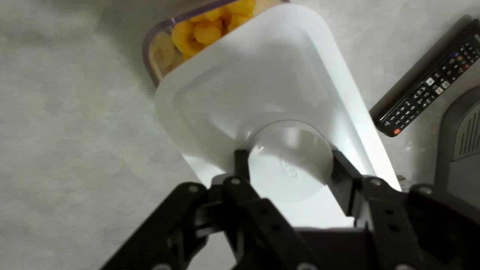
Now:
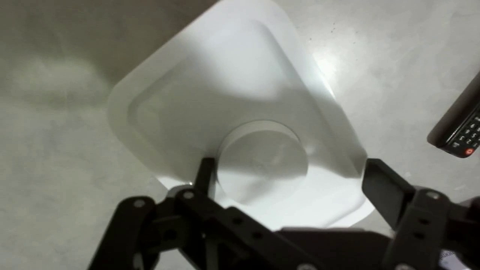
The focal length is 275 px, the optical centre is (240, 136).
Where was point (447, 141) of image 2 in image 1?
[380, 120]
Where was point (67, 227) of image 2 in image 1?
[13, 152]
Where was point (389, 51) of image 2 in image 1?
[345, 29]
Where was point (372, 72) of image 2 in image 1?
hidden
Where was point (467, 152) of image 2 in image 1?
[395, 132]
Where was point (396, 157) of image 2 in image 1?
hidden
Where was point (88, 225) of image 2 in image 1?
[36, 154]
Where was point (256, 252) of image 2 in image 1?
on the gripper
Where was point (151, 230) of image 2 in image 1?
on the gripper
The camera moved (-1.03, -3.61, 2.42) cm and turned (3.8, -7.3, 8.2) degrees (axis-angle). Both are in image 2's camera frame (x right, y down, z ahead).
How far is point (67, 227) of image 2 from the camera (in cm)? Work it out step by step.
Same point in image 1: (13, 152)
Lens distortion: small
Corrected for the turn = (13, 152) rotated by (-3.8, 7.3, -8.2) degrees = (70, 196)
Parallax in y = 196 - 227 = -31 px
Pixels from centre = 196 - 136 = 60 px
Depth = (focal length * move down - pixels from centre * move ahead) / parallax = (275 * (-3.61) - 60 * 2.42) / (-31) = (-992.75 - 145.2) / (-31) = -1137.95 / (-31) = 36.7 cm
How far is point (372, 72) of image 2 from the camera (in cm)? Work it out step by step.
Same point in image 1: hidden, so can't triangulate
Estimated depth: about 30.8 cm
